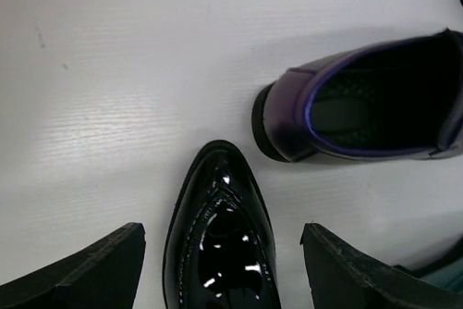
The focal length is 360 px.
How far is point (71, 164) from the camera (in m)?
0.30
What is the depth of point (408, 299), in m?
0.07
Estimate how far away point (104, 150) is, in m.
0.30
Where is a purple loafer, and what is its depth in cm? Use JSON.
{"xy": [443, 93], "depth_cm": 24.6}
